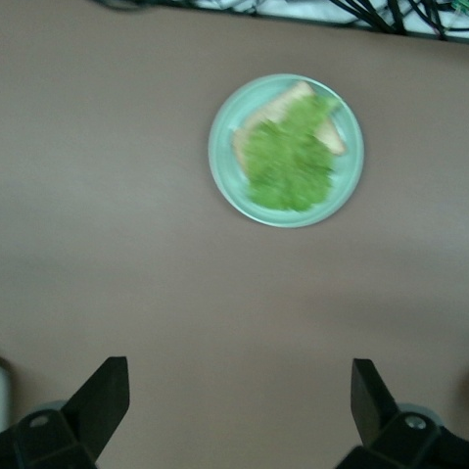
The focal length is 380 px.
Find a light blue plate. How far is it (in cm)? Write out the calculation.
Pixel: (255, 94)
Opposite edges: (209, 150), (363, 150)
Size in the image = 363 − 209 = 154 px
Physical size ≈ 20.5 cm
Depth = focal length × physical size ÷ size in the image = 380 × 20.5 ÷ 154 = 50.6 cm
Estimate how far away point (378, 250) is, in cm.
52.5
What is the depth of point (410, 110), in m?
0.515
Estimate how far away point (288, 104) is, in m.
0.490
